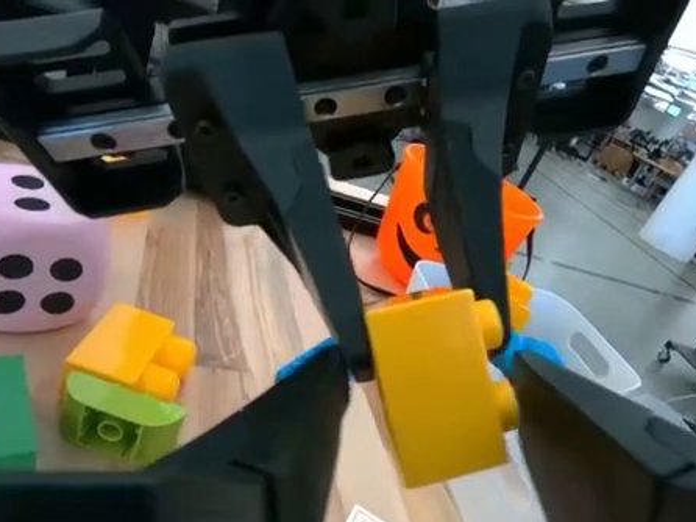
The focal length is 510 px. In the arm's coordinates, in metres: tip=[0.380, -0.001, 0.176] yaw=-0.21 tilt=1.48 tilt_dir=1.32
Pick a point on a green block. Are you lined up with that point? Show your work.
Green block: pixel (0, 432)
Spot straight below the gripper: (430, 369)
Offset right in the picture ~ -0.131 m
Offset up in the picture ~ 0.082 m (measured in the arm's xy plane; from this camera angle, the point appears below the landing spot)
Picture right, in the arm's axes = (cos(yaw), sin(yaw)) = (cos(-0.21), sin(-0.21)) = (0.978, -0.208)
Picture up, in the arm's axes = (-sin(yaw), cos(yaw)) = (0.208, 0.978)
Move = offset right * picture right + offset up * picture up = -0.131 * (0.978, -0.208) + 0.082 * (0.208, 0.978) = (-0.111, 0.107) m
Target = tip + move = (0.380, -0.001) + (-0.111, 0.107) = (0.269, 0.106) m
Distance to move = sqrt((-0.111)**2 + 0.107**2) = 0.154 m
Lined up (within 0.02 m)? 0.154 >= 0.02, so no
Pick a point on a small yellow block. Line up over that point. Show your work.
Small yellow block: pixel (128, 352)
Spot straight below the gripper: (430, 369)
Offset right in the picture ~ -0.106 m
Offset up in the picture ~ 0.154 m
Picture right, in the arm's axes = (cos(yaw), sin(yaw)) = (cos(-0.21), sin(-0.21)) = (0.978, -0.208)
Picture up, in the arm's axes = (-sin(yaw), cos(yaw)) = (0.208, 0.978)
Move = offset right * picture right + offset up * picture up = -0.106 * (0.978, -0.208) + 0.154 * (0.208, 0.978) = (-0.072, 0.173) m
Target = tip + move = (0.380, -0.001) + (-0.072, 0.173) = (0.308, 0.172) m
Distance to move = sqrt((-0.072)**2 + 0.173**2) = 0.187 m
Lined up already (within 0.02 m)? 0.187 >= 0.02, so no
